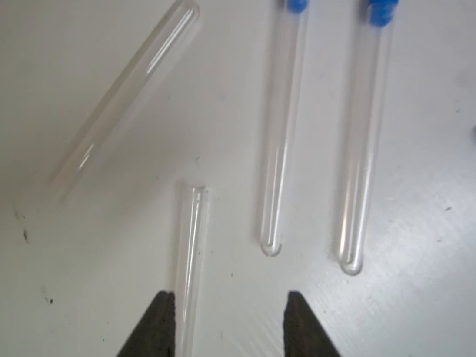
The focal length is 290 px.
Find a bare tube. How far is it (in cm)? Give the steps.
Position in the image: (144, 71)
Opposite edges: (50, 196), (195, 3)
Apparent span = sqrt((195 - 50)**2 + (196 - 3)**2) = 241 px
Actual span ~ 15.3 cm
Distance = focal length * actual span / apparent span = 290 * 15.3 / 241 = 18.4 cm
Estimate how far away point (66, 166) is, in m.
0.193
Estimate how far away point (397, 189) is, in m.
0.179
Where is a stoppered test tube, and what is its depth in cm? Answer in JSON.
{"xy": [376, 27], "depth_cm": 17.8}
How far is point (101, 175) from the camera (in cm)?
19.2
